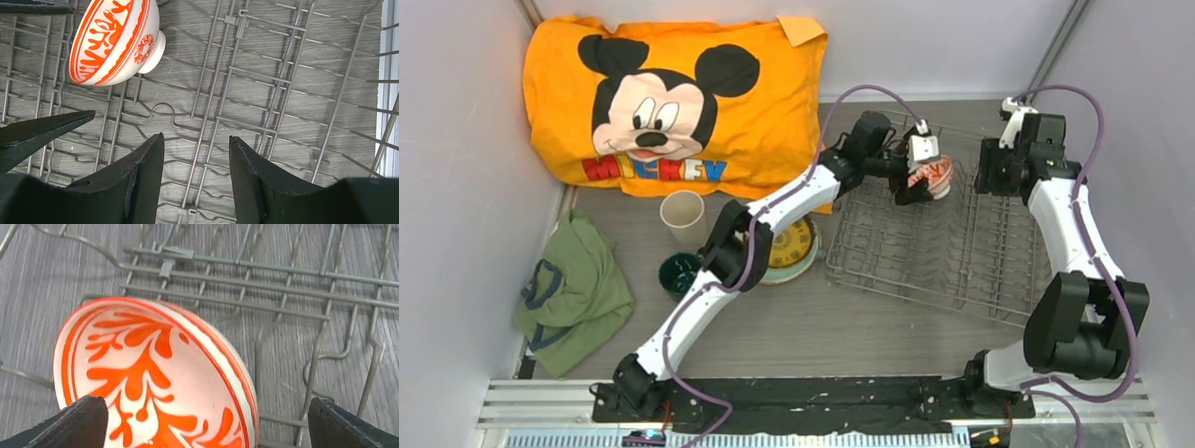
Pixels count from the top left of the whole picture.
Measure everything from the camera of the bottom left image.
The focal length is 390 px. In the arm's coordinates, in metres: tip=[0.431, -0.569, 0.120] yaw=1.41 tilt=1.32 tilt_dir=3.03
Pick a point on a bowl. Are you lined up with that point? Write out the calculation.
Bowl: at (157, 409)
Spot straight below the gripper: (231, 441)
Offset right in the picture ≈ -0.046 m
Offset up in the picture ≈ 0.025 m
Picture right, in the arm's axes = (cos(yaw), sin(yaw)) = (cos(1.41), sin(1.41)) = (0.160, 0.987)
Picture up, in the arm's axes = (-sin(yaw), cos(yaw)) = (-0.987, 0.160)
Move = offset right × picture right + offset up × picture up = -0.046 × (0.160, 0.987) + 0.025 × (-0.987, 0.160) = (-0.032, -0.041) m
Goal = tip + move = (0.431, -0.569) + (-0.032, -0.041) = (0.399, -0.610) m
Length of the move = √((-0.032)² + (-0.041)²) = 0.052 m
Lined up (within 0.02 m)? 0.052 ≥ 0.02, so no
